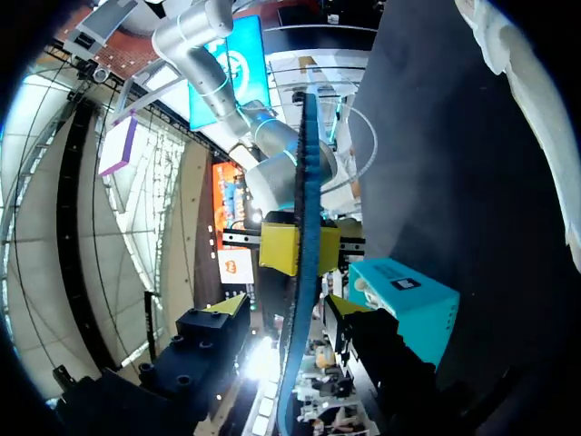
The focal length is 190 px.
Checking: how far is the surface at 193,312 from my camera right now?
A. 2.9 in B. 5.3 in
A
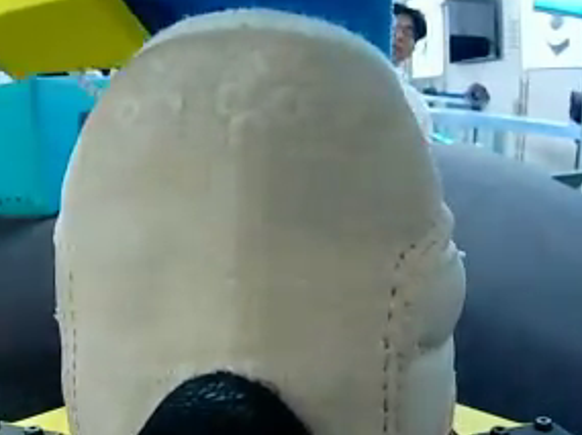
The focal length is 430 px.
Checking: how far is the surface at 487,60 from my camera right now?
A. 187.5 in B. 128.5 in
A
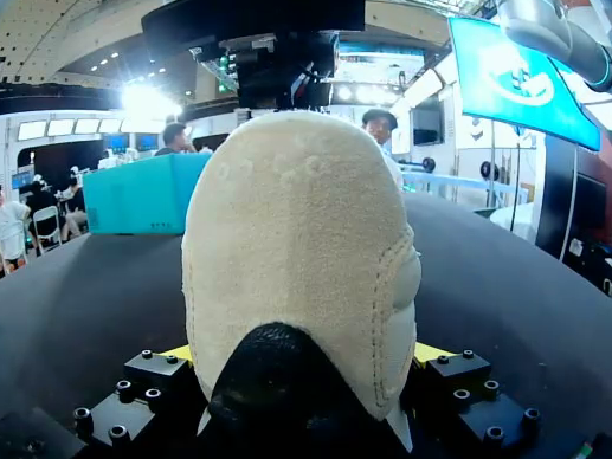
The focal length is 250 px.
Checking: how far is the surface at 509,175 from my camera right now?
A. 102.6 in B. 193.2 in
A
